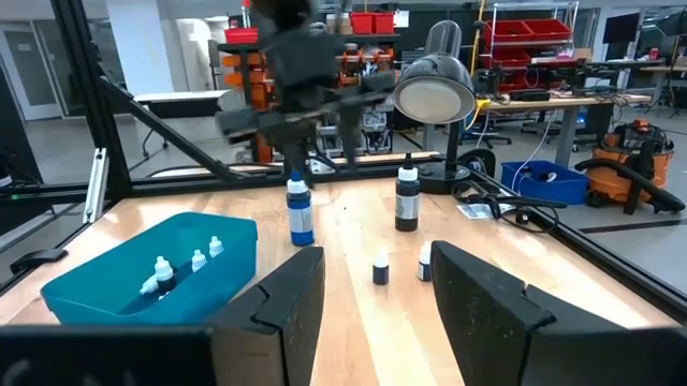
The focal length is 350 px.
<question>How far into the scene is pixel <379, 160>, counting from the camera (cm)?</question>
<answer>Estimated at 86.0 centimeters.</answer>
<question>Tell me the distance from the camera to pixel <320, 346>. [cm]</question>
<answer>32.9 centimeters.</answer>
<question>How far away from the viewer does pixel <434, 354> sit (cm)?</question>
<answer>It's roughly 31.5 centimeters from the lens.</answer>
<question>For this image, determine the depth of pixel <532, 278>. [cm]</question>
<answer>It's roughly 41.4 centimeters from the lens.</answer>
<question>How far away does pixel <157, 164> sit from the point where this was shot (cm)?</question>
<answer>319.9 centimeters from the camera.</answer>
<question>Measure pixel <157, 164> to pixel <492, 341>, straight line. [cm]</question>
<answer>Somewhere around 361.1 centimeters.</answer>
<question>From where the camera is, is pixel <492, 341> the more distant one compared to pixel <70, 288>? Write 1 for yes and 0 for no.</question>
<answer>0</answer>
